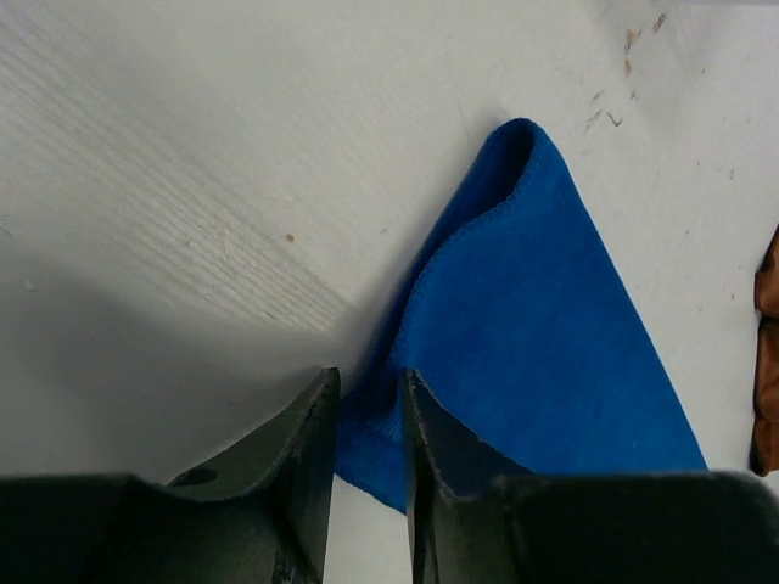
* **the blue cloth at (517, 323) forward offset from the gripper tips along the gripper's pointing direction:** 4.4 cm
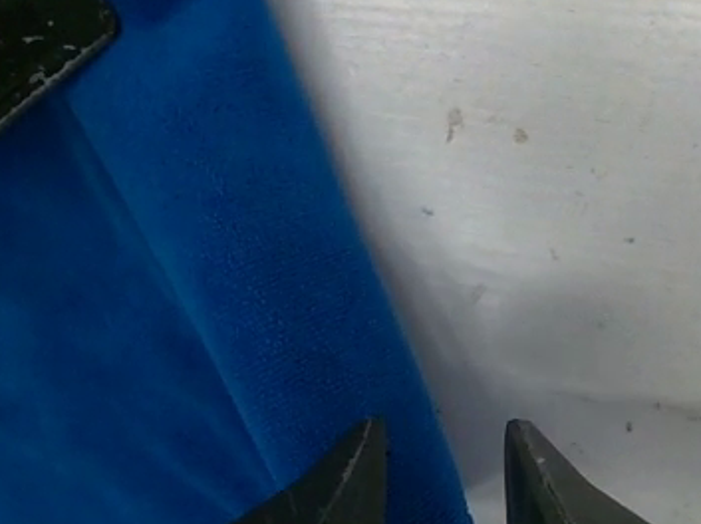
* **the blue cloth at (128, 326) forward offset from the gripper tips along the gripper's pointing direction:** 5.0 cm
